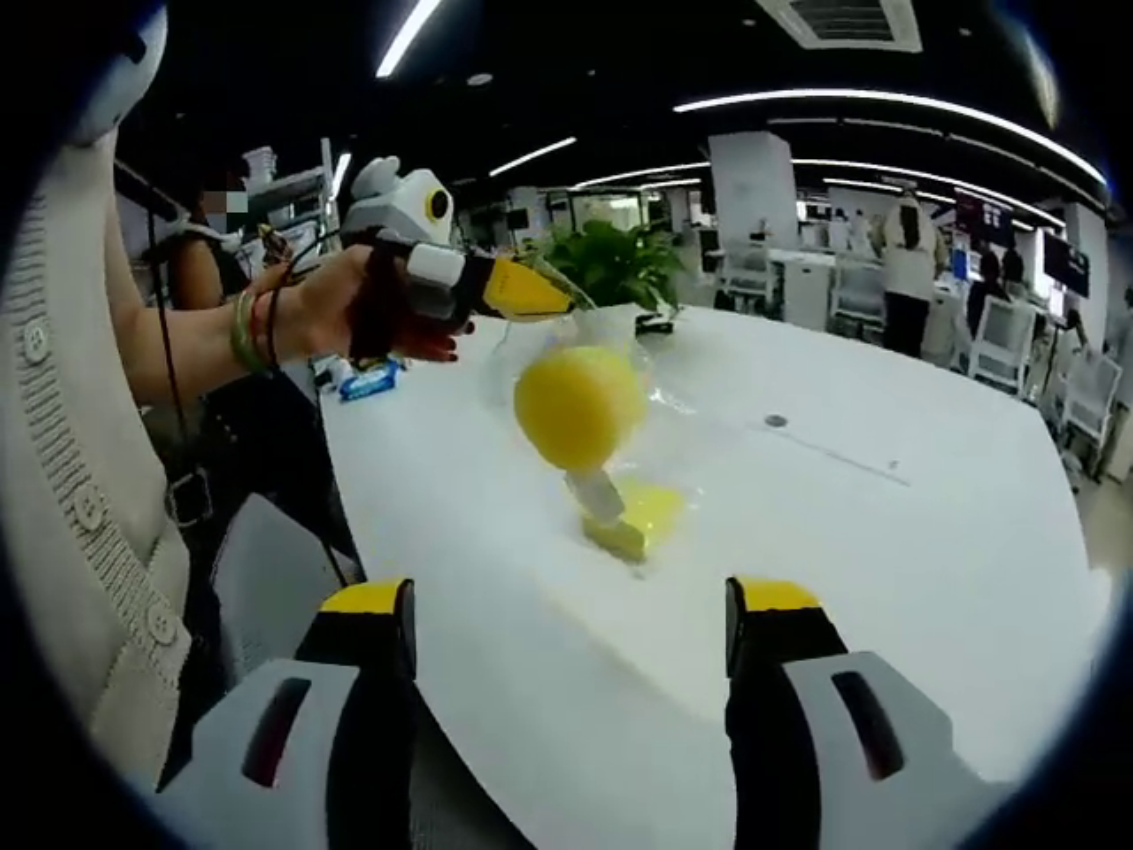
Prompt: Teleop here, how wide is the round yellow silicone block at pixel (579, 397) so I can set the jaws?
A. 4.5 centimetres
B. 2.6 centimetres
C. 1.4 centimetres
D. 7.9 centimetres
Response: D.

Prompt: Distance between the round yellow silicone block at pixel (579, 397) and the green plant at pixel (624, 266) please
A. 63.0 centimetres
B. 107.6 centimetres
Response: A.

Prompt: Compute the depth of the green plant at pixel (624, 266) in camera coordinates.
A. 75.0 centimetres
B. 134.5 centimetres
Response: A.

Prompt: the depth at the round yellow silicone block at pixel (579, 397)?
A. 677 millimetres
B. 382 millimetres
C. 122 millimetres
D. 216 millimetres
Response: D.

